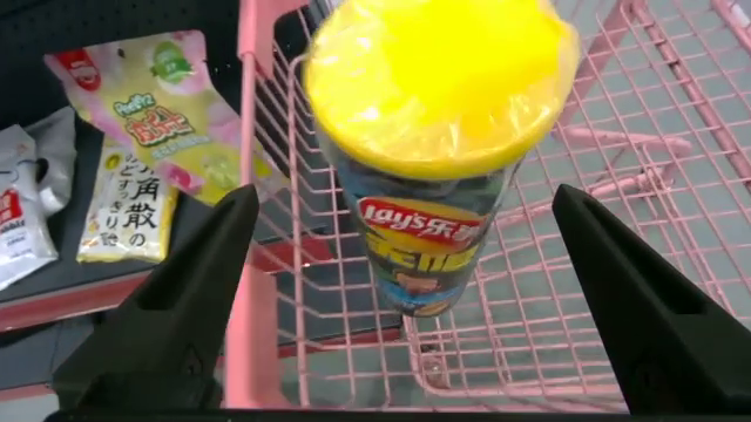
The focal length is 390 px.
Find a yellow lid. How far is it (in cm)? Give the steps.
Position in the image: (439, 75)
Edges: (306, 89), (569, 89)
Apparent span = 569 - 306 = 263 px
True span ≈ 6.4 cm
Distance from the camera = focal length * true span / apparent span = 390 * 6.4 / 263 = 9.5 cm
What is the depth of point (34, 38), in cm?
50.2
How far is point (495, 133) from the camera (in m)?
0.088
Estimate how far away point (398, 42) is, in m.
0.099
